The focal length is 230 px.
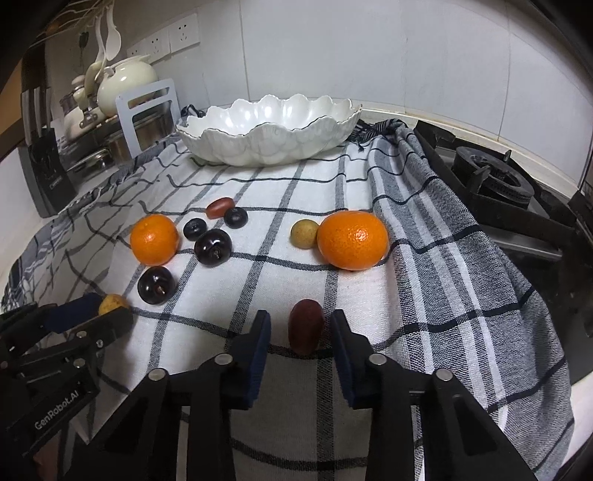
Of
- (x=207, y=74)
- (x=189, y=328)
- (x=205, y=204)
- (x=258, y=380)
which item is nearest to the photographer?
(x=258, y=380)

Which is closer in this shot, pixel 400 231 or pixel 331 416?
pixel 331 416

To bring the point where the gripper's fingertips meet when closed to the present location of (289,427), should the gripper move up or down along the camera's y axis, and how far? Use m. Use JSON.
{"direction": "down", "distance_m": 0.049}

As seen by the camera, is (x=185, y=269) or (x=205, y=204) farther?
(x=205, y=204)

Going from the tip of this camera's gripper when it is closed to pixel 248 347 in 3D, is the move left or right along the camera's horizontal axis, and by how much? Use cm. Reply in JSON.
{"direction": "left", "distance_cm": 2.2}

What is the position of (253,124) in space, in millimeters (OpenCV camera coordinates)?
(-89, -252, 386)

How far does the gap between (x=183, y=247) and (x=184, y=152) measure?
0.297 metres

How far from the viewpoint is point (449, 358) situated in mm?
97

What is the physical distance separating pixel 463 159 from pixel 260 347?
0.270 meters

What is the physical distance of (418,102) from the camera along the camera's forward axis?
13.77 inches

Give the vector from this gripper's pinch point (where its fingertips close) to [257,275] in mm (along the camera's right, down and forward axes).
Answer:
(-31, -22, 29)

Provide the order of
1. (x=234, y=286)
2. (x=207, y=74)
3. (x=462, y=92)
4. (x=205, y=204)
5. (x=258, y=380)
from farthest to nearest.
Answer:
(x=207, y=74)
(x=462, y=92)
(x=205, y=204)
(x=234, y=286)
(x=258, y=380)

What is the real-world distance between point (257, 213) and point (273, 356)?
13.4 cm

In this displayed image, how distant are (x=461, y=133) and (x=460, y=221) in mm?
392

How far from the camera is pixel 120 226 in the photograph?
21.5 centimetres

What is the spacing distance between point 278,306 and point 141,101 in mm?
510

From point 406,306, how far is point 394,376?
0.202 ft

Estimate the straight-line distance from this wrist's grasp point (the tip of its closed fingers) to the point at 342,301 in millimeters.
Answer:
29

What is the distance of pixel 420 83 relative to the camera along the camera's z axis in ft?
1.040

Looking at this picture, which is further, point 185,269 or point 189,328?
point 185,269

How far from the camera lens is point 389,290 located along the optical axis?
139 mm

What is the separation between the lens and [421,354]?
0.098m

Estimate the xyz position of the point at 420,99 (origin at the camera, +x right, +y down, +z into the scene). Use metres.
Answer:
(0.250, -0.323, 0.344)

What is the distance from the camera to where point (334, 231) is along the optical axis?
5.59 inches

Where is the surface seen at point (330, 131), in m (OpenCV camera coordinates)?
(0.035, -0.140, 0.232)

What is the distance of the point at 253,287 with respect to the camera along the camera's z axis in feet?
0.497

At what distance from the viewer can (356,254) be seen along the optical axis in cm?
13.6
